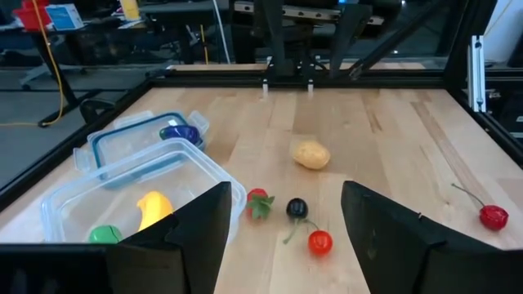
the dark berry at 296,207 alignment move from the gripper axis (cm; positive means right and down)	(2.7, 11.4)
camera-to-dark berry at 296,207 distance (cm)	31.0
